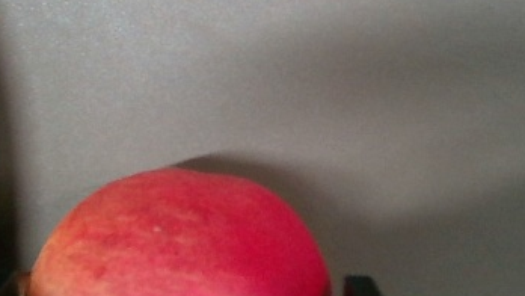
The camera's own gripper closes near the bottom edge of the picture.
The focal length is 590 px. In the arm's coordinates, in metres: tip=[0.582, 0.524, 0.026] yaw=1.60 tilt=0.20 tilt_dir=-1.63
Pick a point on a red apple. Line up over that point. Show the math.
Red apple: pixel (175, 295)
Spot straight below the gripper: (187, 290)
Offset right in the image ~ 0.006 m (measured in the arm's xy plane; from this camera angle, the point appears left of the landing spot)
Offset up in the image ~ 0.016 m
Image right, in the arm's axes = (cos(yaw), sin(yaw)) = (cos(1.60), sin(1.60)) = (-0.029, 1.000)
Image up, in the arm's axes = (-sin(yaw), cos(yaw)) = (-1.000, -0.029)
Move = offset right * image right + offset up * image up = 0.006 * (-0.029, 1.000) + 0.016 * (-1.000, -0.029) = (-0.016, 0.006) m
Goal = tip + move = (0.582, 0.524) + (-0.016, 0.006) = (0.566, 0.530) m
Distance to move = sqrt((-0.016)**2 + 0.006**2) = 0.017 m
Lined up already (within 0.02 m)? 0.017 < 0.02, so yes
